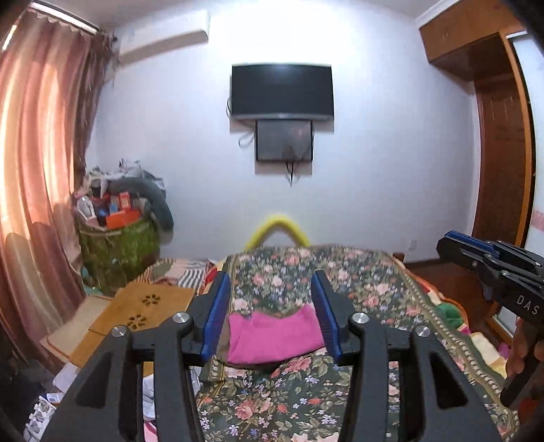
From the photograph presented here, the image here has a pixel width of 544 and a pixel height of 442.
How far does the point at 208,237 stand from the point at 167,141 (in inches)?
33.25

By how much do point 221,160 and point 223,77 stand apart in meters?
0.667

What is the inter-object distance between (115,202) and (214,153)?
0.840 meters

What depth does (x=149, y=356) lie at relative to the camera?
2.41 inches

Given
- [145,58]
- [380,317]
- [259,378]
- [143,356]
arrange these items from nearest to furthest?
[143,356], [259,378], [380,317], [145,58]

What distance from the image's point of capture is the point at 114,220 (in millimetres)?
1185

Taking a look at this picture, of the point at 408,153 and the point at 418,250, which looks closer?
the point at 408,153

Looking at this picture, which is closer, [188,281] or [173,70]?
[188,281]

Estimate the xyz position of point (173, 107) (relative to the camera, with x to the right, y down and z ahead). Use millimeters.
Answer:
(-773, -895, 1420)

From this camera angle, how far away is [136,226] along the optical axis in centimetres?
132.6

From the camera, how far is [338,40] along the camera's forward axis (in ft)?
4.144

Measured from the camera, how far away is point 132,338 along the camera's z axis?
0.064 meters

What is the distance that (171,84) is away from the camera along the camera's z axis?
136.1cm

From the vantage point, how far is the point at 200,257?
175.5cm

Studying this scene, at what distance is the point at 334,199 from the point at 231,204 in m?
0.796

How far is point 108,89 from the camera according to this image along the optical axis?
131.7 centimetres

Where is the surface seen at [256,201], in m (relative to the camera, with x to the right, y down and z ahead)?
(-0.114, -0.144, 1.634)

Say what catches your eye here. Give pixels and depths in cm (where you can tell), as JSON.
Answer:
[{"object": "curtain", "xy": [26, 192]}, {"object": "TV", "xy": [282, 91], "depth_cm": 134.0}, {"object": "floral bedspread", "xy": [362, 287], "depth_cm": 73.4}, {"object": "wardrobe", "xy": [500, 153]}, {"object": "wooden lap table", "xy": [146, 312], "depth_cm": 64.3}, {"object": "pink pants", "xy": [274, 339], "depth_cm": 49.2}]
